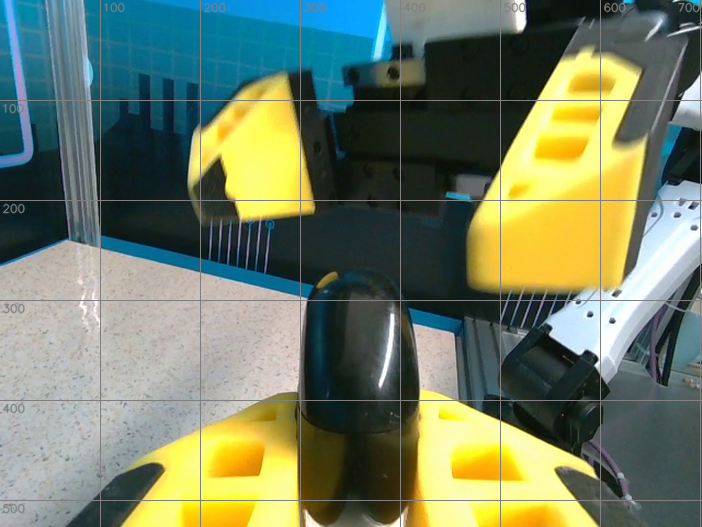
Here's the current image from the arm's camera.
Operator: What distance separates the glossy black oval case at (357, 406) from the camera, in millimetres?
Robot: Approx. 62 millimetres
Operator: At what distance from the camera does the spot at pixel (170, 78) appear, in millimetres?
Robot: Approx. 693 millimetres
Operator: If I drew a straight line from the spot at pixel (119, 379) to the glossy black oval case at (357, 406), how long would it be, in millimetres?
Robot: Approx. 498 millimetres
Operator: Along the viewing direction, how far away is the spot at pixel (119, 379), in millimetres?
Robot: Approx. 472 millimetres
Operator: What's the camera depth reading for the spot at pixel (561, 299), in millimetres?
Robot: Approx. 698 millimetres
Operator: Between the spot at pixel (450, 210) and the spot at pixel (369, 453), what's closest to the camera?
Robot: The spot at pixel (369, 453)
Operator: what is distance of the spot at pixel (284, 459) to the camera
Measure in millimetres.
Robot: Approx. 64 millimetres
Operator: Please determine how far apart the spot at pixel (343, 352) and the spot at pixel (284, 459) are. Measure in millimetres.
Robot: Approx. 18 millimetres
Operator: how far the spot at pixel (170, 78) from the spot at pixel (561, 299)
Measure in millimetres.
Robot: Approx. 735 millimetres
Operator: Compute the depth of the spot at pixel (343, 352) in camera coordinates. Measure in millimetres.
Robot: Approx. 65 millimetres
